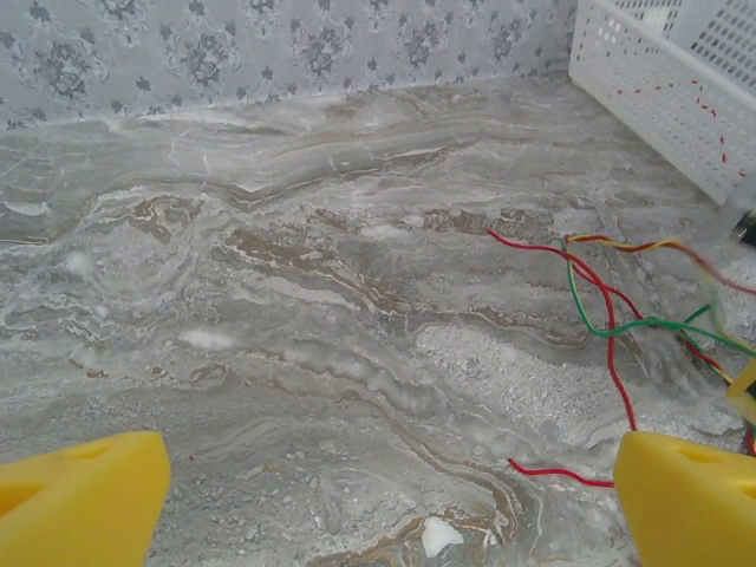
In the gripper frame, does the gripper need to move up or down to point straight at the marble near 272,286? down
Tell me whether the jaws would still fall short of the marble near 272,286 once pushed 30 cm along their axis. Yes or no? No.
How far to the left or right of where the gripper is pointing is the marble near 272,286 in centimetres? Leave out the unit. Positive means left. 8.2
